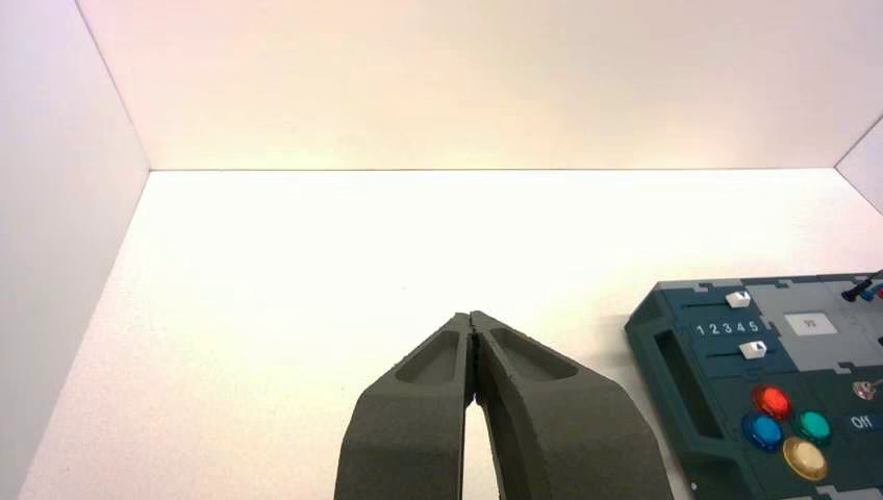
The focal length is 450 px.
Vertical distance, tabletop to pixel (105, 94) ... 13 centimetres
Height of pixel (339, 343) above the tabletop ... 0 centimetres
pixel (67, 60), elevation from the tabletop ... 19 centimetres
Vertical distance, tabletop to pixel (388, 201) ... 0 centimetres
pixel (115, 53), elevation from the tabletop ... 17 centimetres
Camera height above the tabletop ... 45 centimetres
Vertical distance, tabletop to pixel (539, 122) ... 9 centimetres
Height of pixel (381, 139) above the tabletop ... 5 centimetres
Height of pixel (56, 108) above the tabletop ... 17 centimetres
